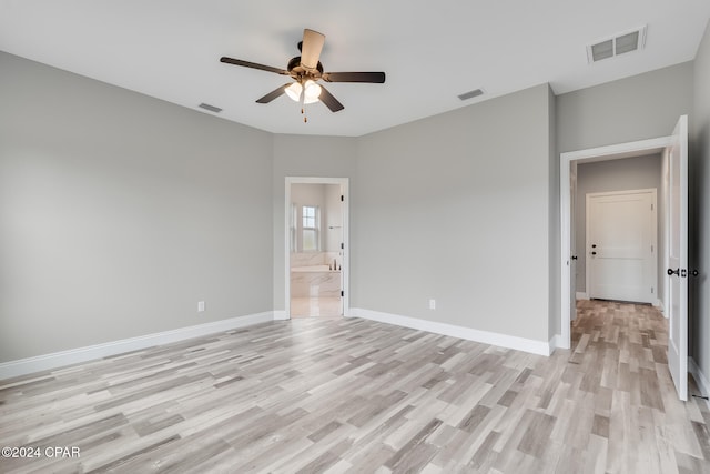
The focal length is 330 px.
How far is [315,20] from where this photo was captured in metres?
2.45

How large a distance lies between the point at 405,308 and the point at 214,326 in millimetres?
2637

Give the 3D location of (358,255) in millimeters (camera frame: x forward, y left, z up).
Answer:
(5316, -63, -307)

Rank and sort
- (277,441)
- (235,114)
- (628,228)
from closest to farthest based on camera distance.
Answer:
(277,441) < (235,114) < (628,228)

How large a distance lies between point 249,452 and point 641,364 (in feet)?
12.1

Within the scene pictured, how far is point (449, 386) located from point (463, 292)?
1.58 m

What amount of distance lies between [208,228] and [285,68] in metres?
2.30

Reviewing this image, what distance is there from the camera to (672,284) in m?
3.00

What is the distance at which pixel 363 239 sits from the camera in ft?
17.3

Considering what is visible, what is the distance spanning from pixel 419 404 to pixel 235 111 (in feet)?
13.0

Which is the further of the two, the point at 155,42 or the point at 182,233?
the point at 182,233

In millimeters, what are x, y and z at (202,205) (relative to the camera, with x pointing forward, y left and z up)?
(4266, 1990, 405)

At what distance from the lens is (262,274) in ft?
16.2

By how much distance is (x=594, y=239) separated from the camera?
6719mm

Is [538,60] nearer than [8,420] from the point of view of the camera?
No

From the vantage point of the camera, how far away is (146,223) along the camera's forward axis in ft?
12.4

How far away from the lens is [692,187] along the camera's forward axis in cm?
302

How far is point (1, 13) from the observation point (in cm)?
242

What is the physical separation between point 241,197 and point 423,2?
3381mm

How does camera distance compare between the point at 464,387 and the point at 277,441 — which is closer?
the point at 277,441

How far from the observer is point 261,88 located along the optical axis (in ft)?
11.7

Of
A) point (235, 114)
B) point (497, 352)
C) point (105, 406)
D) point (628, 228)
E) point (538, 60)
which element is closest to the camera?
point (105, 406)

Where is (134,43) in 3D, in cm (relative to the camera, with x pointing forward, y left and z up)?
(277, 186, 163)
